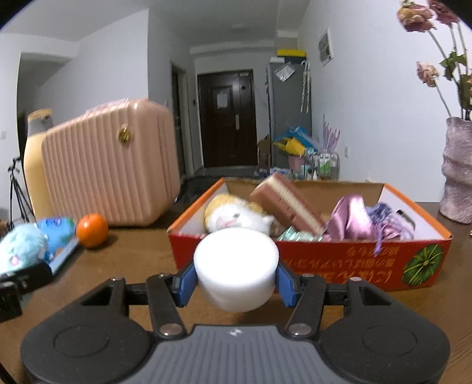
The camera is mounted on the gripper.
[request] If x were measured rightward from the left edge, which of the red cardboard box seen at [404, 264] and the image centre would have the higher x, the object or the centre?
A) the centre
B) the object
[reply] B
[request] Relative to the white plush seen at [232, 215], does the white foam cylinder seen at [235, 261] belong to the background or the foreground of the shot?
A) the foreground
B) the background
[reply] A
[request] If the true camera distance of the white foam cylinder seen at [235, 261] were mistakenly recorded as the distance of the white plush seen at [232, 215], would the recorded value for the white plush seen at [232, 215] be too high or too low?
A) too low
B) too high
[reply] A
